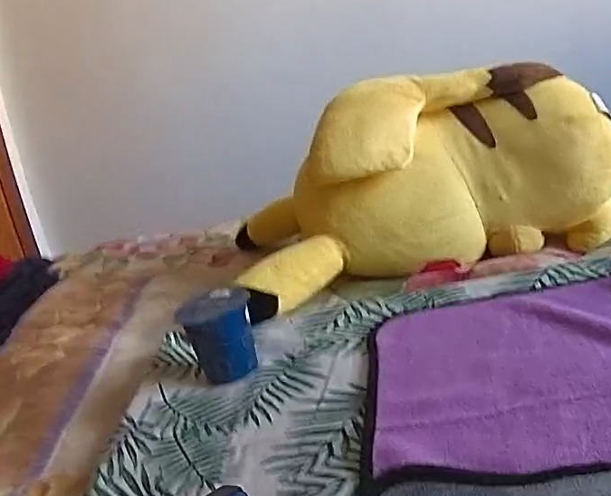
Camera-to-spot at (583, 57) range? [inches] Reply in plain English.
Close to 63.8 inches.
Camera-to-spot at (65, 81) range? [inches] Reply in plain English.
Close to 71.9 inches.
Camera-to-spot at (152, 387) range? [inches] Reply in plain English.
Close to 23.5 inches.
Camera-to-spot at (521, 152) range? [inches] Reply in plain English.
Close to 28.2 inches.
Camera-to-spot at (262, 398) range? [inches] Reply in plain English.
Close to 21.3 inches.
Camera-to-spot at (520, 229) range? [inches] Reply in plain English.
Close to 28.9 inches.
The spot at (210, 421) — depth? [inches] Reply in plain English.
Roughly 20.7 inches.
